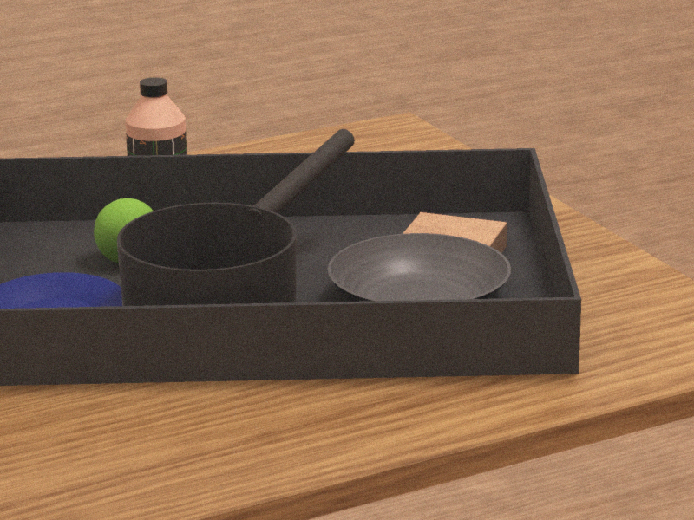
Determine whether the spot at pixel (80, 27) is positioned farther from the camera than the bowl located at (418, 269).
Yes.
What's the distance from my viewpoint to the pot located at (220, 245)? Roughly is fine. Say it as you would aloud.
Two hundred six centimetres.
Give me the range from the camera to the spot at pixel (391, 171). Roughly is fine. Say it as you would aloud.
Two hundred twenty-five centimetres.
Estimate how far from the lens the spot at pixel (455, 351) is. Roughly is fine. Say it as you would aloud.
One hundred ninety centimetres.
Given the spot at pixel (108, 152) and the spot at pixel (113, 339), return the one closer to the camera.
The spot at pixel (113, 339).
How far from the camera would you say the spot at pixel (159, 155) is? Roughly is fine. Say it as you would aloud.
Two hundred twenty-four centimetres.
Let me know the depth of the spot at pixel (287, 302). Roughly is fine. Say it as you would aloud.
One hundred ninety-six centimetres.
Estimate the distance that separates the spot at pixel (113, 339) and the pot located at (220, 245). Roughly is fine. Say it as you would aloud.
Twenty-one centimetres.
